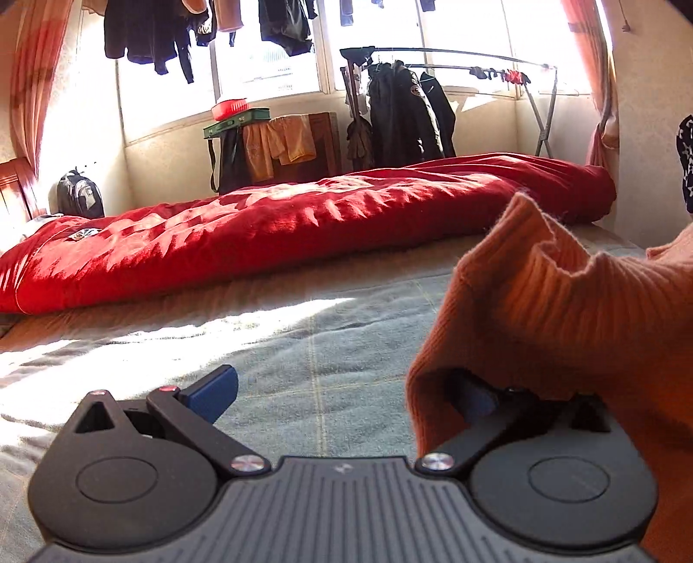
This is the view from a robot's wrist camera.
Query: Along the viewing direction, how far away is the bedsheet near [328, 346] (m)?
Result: From the lens, the bedsheet near [328, 346] is about 0.357m away.
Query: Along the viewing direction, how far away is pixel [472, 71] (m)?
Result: From the lens, pixel [472, 71] is about 1.779m away.
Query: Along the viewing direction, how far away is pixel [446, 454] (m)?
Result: From the lens, pixel [446, 454] is about 0.063m away.
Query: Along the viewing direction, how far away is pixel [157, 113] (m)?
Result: From the lens, pixel [157, 113] is about 1.816m away.
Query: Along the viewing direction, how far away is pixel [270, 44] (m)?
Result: From the lens, pixel [270, 44] is about 1.740m away.
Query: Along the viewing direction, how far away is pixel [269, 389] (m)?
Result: From the lens, pixel [269, 389] is about 0.306m away.
